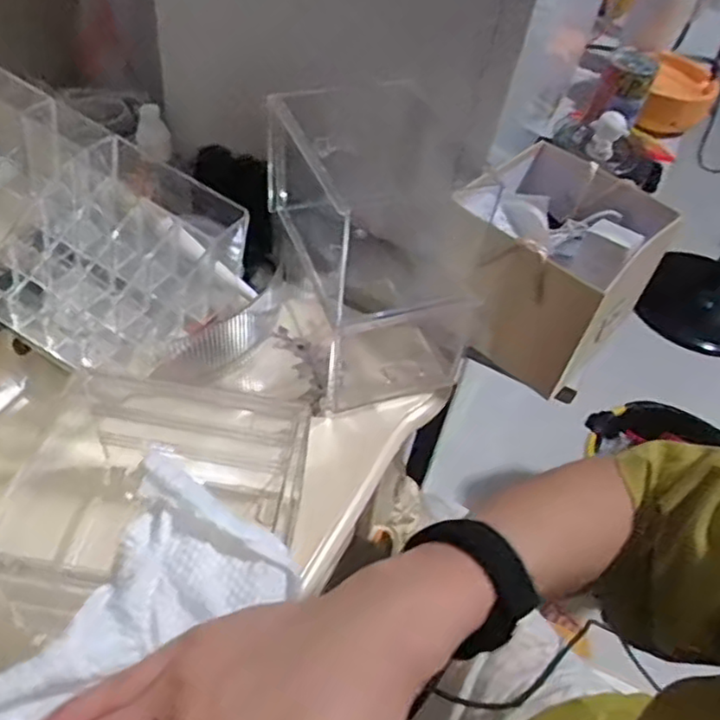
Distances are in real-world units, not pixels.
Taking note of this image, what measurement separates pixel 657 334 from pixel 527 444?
1.948 ft

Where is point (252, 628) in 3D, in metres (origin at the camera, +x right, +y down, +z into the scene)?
(-0.043, 0.106, 0.264)

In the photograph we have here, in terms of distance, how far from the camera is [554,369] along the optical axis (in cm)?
53.1

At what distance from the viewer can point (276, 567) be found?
31.2cm

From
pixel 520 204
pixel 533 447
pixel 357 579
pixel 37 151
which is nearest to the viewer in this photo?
pixel 357 579

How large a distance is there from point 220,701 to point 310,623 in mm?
44

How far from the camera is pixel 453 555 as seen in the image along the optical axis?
296mm

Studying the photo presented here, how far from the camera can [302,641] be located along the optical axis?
262 mm

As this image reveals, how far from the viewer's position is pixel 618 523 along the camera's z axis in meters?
0.351

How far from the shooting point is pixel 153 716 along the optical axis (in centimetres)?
24.4

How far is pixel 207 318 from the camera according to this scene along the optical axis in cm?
48.0

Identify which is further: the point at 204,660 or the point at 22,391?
the point at 22,391

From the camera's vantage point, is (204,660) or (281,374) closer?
(204,660)

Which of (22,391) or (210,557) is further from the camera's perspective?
(22,391)

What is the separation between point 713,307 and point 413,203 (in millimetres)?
1368

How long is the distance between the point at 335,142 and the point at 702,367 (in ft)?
4.757

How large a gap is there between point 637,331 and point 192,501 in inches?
58.77

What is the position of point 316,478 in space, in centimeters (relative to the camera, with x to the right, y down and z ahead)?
(-3.2, 8.7, 49.0)

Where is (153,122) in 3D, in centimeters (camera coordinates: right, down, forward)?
(-16.4, -18.8, 53.0)

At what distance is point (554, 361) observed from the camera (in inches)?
20.70

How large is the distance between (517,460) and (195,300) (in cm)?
91.1

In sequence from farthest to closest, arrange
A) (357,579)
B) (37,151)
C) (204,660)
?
(37,151), (357,579), (204,660)

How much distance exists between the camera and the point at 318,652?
261mm
